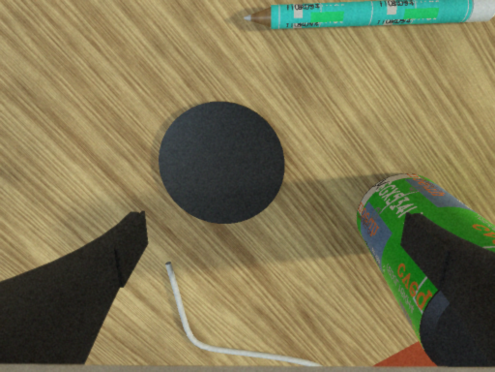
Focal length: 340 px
> Camera-to-can at pixel (x=406, y=276) range? I need it in cm.
16.9
> Left or right: where is the spot at pixel (x=468, y=140) relative to the jaws?
right
> The marker at pixel (x=373, y=13) left of the gripper? Reply YES or NO.
NO.
> In the wrist image, what vertical offset does the spot at pixel (x=468, y=140) have from the end effector's pointing axis? I need it in cm. Count down as positive.
-0.7
> Distance from the end of the fingers to the spot at pixel (x=324, y=199), please. I need it in cm.
14.1
> Point the gripper at the can at pixel (x=406, y=276): going by the camera picture, up or down?
down
> What's the fingertip-to-target distance if the target is the coaster at pixel (x=221, y=162)? I need it in cm.
13.0
> What advance is still needed to bring the fingertips level with the marker at pixel (x=373, y=13)? I need it in cm.
11.1
